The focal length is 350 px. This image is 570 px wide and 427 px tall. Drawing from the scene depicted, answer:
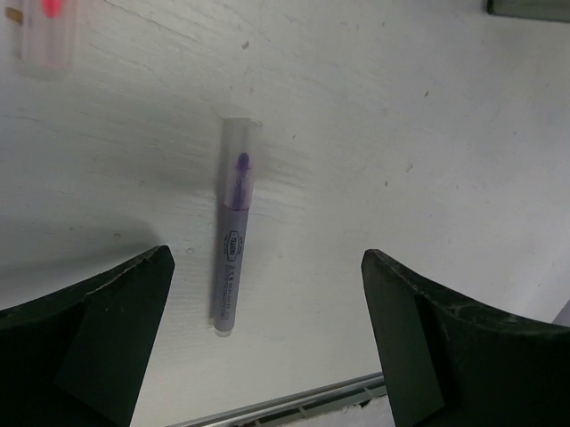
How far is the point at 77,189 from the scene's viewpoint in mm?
128

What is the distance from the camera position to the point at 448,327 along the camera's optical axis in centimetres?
7.5

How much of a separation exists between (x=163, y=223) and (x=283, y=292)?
3.71 inches

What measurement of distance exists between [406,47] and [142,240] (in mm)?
157

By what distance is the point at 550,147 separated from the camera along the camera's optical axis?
0.306 m

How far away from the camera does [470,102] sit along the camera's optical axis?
219mm

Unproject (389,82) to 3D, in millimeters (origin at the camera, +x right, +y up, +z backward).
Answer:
(57, 69, -178)

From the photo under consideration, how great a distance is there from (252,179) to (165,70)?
5.6 cm

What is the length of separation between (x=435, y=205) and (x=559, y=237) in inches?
12.00

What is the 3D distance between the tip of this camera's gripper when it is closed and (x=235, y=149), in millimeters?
48

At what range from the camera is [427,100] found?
0.651ft

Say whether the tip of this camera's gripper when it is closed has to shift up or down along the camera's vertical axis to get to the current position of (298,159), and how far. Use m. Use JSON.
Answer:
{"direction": "up", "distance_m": 0.045}

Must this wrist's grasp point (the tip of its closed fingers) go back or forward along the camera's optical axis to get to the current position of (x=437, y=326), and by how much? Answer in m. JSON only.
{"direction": "back", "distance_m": 0.069}

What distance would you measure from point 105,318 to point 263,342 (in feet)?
0.497

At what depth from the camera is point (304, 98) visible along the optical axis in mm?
157

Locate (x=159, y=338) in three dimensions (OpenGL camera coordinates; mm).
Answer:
(-63, -64, -184)

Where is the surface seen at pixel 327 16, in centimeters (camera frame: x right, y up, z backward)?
(2.0, 8.3, -14.4)

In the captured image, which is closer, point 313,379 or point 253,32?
point 253,32

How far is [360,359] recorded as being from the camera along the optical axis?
31.9 cm

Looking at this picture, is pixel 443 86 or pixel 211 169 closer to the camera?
pixel 211 169

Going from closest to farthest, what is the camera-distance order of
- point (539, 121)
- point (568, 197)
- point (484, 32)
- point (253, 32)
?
point (253, 32) < point (484, 32) < point (539, 121) < point (568, 197)

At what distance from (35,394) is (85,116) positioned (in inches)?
3.43

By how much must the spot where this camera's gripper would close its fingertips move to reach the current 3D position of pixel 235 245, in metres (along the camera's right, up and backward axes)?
(-0.015, 0.003, -0.018)

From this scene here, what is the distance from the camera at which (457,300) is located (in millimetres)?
90

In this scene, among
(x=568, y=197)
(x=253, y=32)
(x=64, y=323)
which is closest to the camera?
(x=64, y=323)

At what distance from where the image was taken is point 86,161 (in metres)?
0.125

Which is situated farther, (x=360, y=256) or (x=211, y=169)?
(x=360, y=256)
